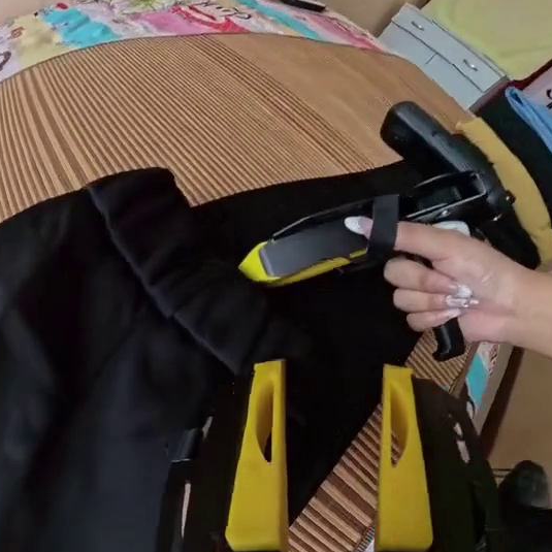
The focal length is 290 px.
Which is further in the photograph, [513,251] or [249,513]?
[513,251]

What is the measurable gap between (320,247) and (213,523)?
0.15m

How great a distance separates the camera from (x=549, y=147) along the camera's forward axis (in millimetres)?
375

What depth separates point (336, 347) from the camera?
0.23 m

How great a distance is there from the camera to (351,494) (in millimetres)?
176

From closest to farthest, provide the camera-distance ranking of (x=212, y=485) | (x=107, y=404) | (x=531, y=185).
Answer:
(x=212, y=485), (x=107, y=404), (x=531, y=185)

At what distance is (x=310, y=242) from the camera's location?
7.08 inches

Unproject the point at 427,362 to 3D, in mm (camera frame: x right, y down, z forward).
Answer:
(156, 83, 264)

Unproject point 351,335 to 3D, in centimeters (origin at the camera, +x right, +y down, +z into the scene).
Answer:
(6.3, 4.9, 23.7)

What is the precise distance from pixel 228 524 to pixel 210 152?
35.8 cm

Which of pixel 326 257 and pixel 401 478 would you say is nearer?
pixel 401 478

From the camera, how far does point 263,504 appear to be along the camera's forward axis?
0.06 meters

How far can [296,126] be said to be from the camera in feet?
1.41

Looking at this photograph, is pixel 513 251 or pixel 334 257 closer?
pixel 334 257

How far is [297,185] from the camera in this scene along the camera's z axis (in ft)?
1.06

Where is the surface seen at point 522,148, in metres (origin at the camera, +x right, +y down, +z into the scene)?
(0.436, -0.291, 0.420)

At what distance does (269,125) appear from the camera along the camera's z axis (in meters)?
0.41

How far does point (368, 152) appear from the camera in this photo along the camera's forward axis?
46.5cm

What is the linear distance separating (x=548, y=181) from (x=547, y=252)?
16.6cm

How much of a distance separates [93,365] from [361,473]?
21.4 centimetres

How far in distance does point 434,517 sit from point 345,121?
57.1cm

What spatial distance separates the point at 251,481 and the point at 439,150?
0.24 meters

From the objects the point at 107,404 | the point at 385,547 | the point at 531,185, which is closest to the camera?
the point at 385,547
